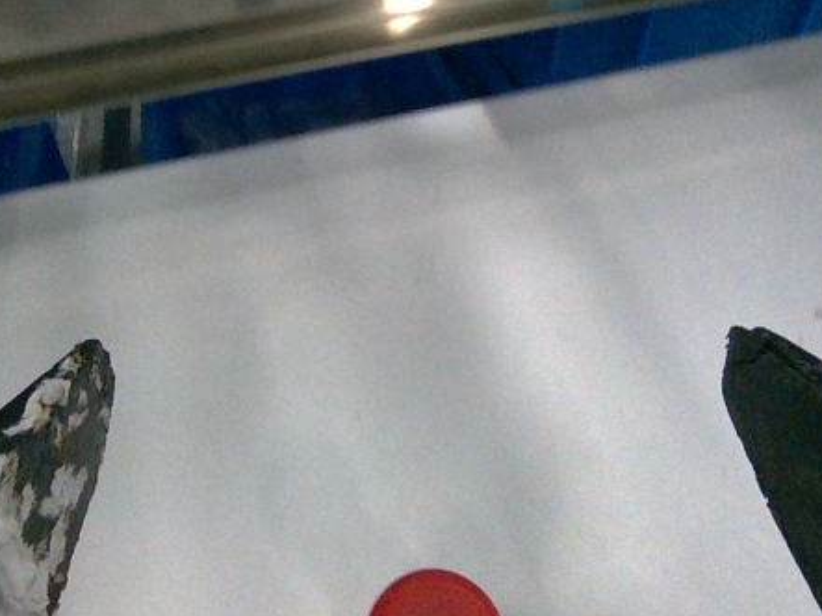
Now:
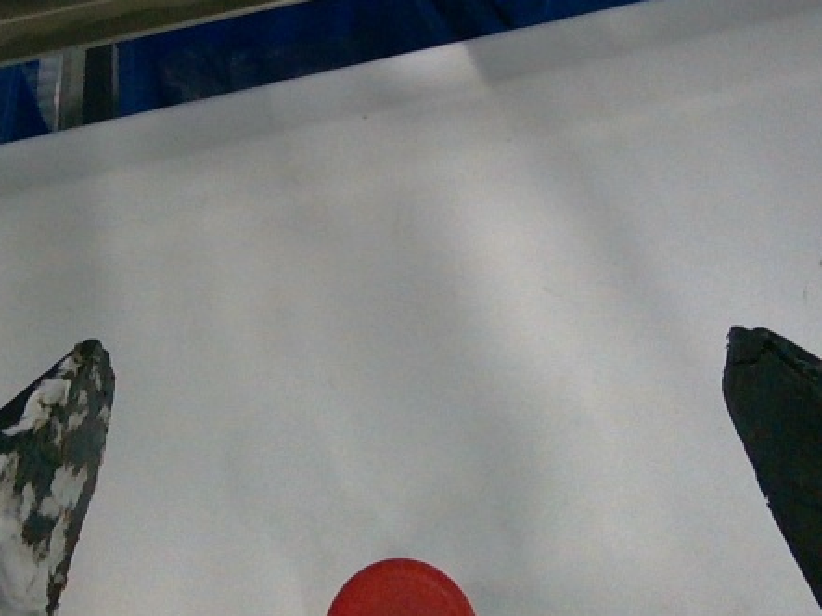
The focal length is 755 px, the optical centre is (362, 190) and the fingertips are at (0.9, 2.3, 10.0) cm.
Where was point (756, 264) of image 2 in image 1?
[755, 314]
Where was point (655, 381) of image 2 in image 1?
[664, 420]
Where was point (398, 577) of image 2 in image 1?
[434, 585]
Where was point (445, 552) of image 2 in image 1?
[468, 573]
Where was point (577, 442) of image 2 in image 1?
[591, 475]
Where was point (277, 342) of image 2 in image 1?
[304, 376]
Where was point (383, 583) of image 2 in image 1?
[420, 589]
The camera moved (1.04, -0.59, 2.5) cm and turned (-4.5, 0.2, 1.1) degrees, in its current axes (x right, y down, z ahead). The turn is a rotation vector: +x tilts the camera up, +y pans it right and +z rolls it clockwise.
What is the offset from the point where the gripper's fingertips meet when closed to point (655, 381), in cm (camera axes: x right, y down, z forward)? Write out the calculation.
In image 1: (664, 420)
Lens distortion: small
Without the rotation = (664, 420) rotated by (4.5, -0.2, -1.1) degrees = (659, 351)
Parallax in y = 351 − 381 = -30 px
Pixels from centre = 351 − 190 = 161 px
Depth = (focal length × move down − pixels from centre × move ahead) ÷ parallax = (755 × (-0.59) − 161 × 2.5) ÷ (-30) = (-445.45 − 402.5) ÷ (-30) = -847.95 ÷ (-30) = 28.3 cm
Right of the camera = (x − centre x) × depth ÷ focal length = (655 − 362) × 28.3 ÷ 755 = 11.0 cm
Down from the camera = (y − centre y) × depth ÷ focal length = (381 − 190) × 28.3 ÷ 755 = 7.2 cm
From the fingertips = (right, down, depth) − fingertips = (11.0, 7.2, 28.3) − (0.9, 2.3, 10.0) = (10.1, 4.9, 18.3) cm
Between the fingers? no
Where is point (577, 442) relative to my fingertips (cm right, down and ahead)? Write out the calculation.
In image 1: (591, 475)
Lens distortion: small
Without the rotation = (591, 475) rotated by (4.5, -0.2, -1.1) degrees = (587, 405)
Parallax in y = 405 − 442 = -37 px
Pixels from centre = 405 − 190 = 215 px
Depth = (focal length × move down − pixels from centre × move ahead) ÷ parallax = (755 × (-0.59) − 215 × 2.5) ÷ (-37) = (-445.45 − 537.5) ÷ (-37) = -982.95 ÷ (-37) = 26.6 cm
Right of the camera = (x − centre x) × depth ÷ focal length = (577 − 362) × 26.6 ÷ 755 = 7.6 cm
Down from the camera = (y − centre y) × depth ÷ focal length = (442 − 190) × 26.6 ÷ 755 = 8.9 cm
From the fingertips = (right, down, depth) − fingertips = (7.6, 8.9, 26.6) − (0.9, 2.3, 10.0) = (6.7, 6.6, 16.6) cm
Between the fingers? no
